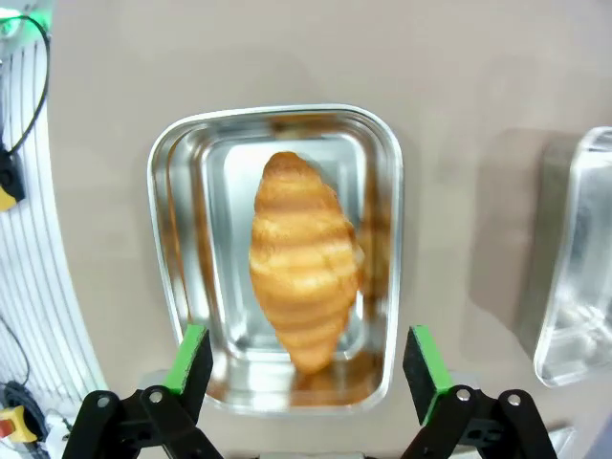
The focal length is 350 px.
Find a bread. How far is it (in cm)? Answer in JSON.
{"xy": [303, 273], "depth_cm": 18.4}
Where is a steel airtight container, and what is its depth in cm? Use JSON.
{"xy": [183, 249], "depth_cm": 19.9}
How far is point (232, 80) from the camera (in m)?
0.201
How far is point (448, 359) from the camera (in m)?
0.251
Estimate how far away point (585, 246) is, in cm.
21.8
